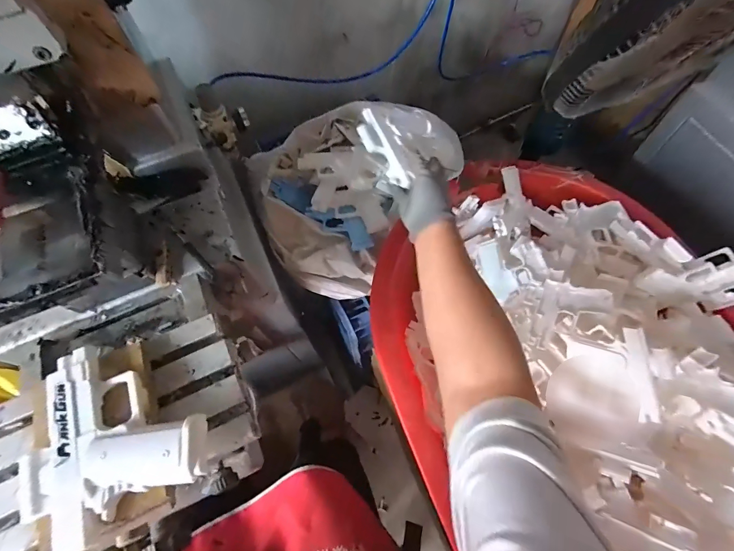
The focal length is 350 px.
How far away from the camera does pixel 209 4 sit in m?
0.798

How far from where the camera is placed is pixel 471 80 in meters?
1.237

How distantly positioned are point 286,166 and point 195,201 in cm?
26.6

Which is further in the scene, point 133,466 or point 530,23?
point 530,23

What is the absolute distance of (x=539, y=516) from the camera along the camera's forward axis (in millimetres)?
219

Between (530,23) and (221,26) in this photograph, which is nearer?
(221,26)

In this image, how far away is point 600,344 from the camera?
545 mm

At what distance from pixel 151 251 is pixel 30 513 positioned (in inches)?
10.34

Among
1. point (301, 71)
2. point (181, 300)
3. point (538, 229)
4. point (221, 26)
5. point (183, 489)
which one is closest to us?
point (183, 489)

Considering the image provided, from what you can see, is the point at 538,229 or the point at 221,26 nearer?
the point at 538,229

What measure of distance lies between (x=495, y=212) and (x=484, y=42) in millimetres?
838

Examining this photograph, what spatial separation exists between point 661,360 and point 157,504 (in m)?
0.626

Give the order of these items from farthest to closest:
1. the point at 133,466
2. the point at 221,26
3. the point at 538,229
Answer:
the point at 221,26, the point at 538,229, the point at 133,466

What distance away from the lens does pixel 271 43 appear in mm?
909

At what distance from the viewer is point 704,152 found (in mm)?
786

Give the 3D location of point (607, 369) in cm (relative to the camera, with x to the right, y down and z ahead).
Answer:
(36.9, 14.4, 53.5)

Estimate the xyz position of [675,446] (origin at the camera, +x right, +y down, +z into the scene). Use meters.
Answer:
(0.467, 0.258, 0.529)

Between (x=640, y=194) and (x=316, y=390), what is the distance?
105.1cm

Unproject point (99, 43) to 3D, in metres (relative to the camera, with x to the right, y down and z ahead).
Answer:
(-0.289, -0.251, 0.378)

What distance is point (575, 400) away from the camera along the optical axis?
0.563 metres

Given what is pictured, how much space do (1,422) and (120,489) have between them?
14.3 cm

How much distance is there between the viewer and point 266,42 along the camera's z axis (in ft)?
2.962

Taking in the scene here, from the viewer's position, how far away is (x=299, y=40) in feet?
3.037
